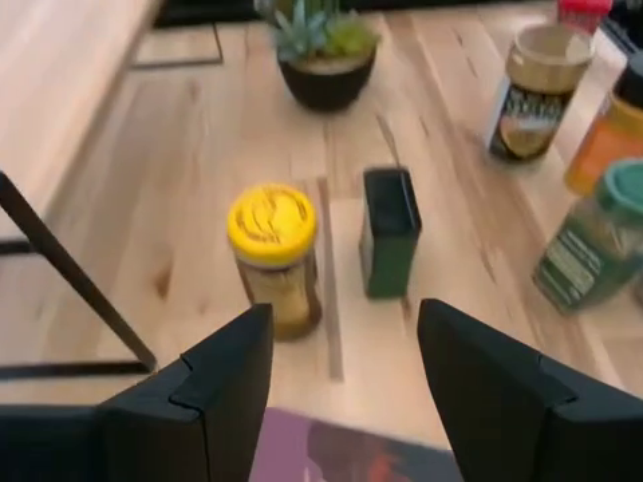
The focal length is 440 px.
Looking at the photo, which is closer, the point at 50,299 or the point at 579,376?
the point at 579,376

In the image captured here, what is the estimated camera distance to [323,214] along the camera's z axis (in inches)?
15.09

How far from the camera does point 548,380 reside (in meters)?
0.064

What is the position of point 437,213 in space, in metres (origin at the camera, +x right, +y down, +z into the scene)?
(0.100, -0.024, 0.380)

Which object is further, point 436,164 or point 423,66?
point 423,66

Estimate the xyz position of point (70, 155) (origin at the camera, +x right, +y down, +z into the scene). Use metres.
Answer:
(-0.128, -0.043, 0.217)

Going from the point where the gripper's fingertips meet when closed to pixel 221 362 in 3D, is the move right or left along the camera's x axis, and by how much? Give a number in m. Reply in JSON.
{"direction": "left", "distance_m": 0.024}

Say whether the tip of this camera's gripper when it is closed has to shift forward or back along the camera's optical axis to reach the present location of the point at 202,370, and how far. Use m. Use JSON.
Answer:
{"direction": "back", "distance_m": 0.042}

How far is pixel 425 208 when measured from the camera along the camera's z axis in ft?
1.263

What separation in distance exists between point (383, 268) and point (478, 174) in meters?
0.173

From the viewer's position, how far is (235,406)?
2.72 inches

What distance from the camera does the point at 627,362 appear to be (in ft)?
0.964

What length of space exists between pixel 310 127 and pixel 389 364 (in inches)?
10.48

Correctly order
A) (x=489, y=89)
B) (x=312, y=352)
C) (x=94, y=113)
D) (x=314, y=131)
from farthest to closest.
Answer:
(x=489, y=89) → (x=314, y=131) → (x=312, y=352) → (x=94, y=113)

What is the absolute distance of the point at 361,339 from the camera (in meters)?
0.310

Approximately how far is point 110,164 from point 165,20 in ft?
0.973

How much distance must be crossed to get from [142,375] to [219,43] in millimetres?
453

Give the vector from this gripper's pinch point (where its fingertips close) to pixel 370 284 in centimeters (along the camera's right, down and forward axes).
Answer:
(2.7, 1.1, 20.4)

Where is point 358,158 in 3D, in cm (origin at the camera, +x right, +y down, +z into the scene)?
(3.6, -8.0, 42.6)

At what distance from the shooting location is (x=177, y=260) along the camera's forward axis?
358 millimetres

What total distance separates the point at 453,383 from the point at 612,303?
0.302 metres

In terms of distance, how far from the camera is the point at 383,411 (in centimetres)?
27.9

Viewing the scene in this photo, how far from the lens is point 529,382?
64 mm

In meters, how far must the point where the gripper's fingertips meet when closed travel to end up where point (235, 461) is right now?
0.048

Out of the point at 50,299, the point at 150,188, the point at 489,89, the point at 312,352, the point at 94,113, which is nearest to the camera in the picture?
the point at 94,113

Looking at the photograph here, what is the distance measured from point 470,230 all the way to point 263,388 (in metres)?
0.313

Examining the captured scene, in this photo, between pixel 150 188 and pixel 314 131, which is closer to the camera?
pixel 150 188
